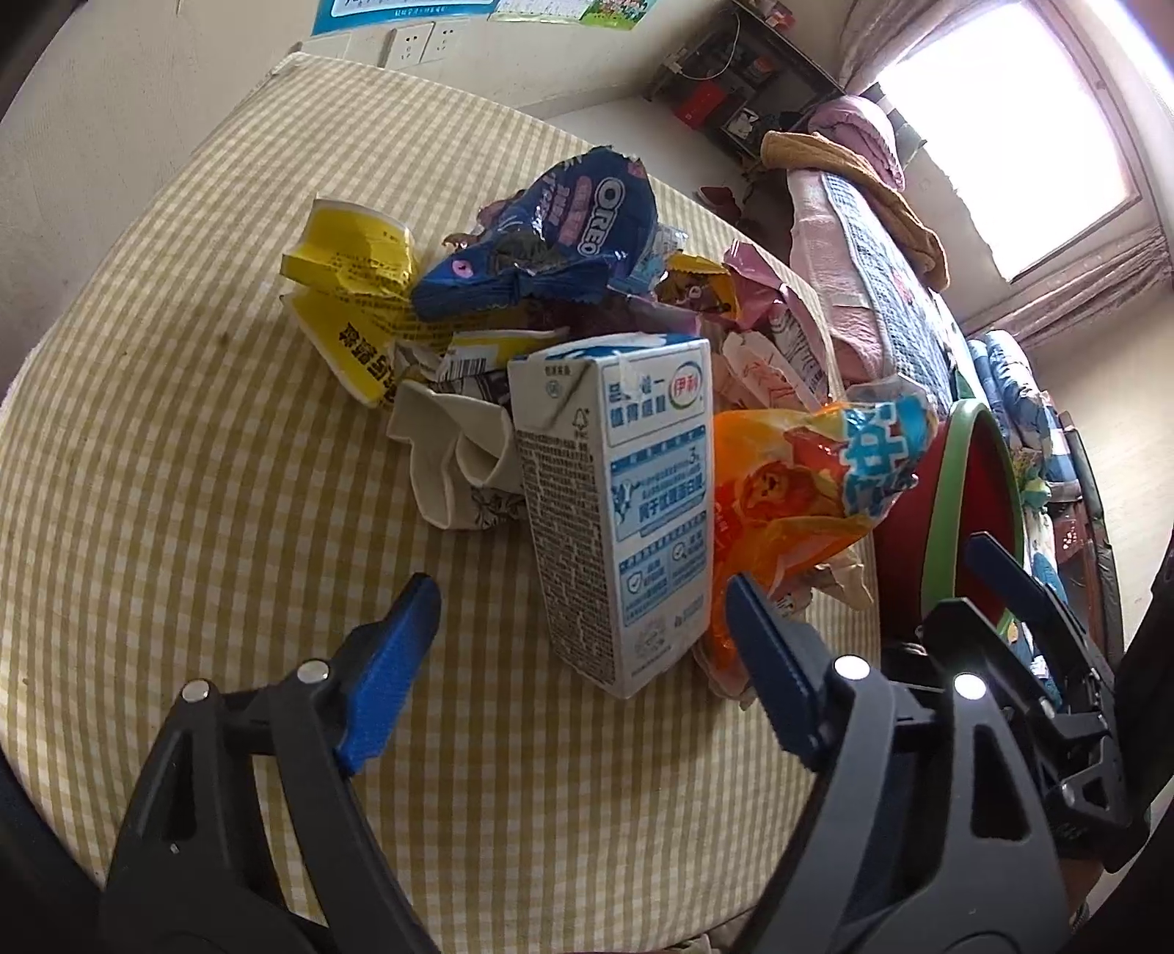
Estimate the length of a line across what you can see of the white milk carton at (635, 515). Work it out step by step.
Physical size: about 6.0 cm
Edges: (530, 521), (712, 511)
Size in the image = sqrt((712 - 530)^2 + (521 - 511)^2) = 182 px
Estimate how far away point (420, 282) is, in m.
0.127
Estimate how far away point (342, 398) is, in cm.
15.3
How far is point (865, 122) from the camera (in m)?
1.217
